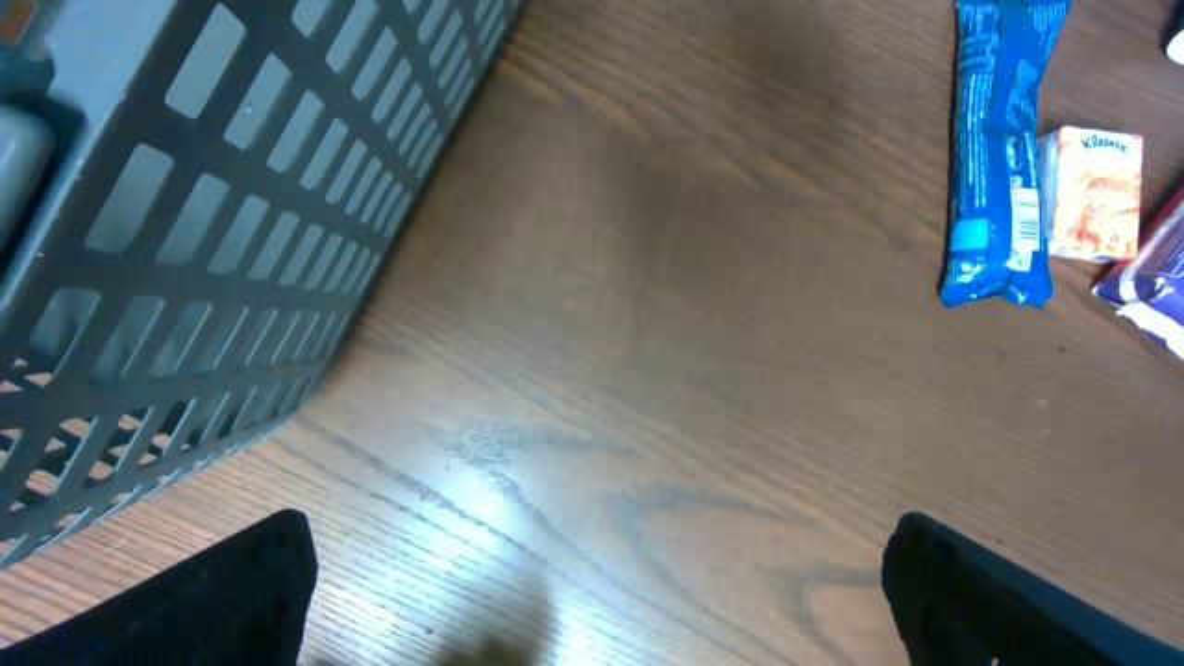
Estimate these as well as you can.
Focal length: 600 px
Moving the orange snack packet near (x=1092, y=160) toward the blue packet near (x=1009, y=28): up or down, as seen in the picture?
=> up
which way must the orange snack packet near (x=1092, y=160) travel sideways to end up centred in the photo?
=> left
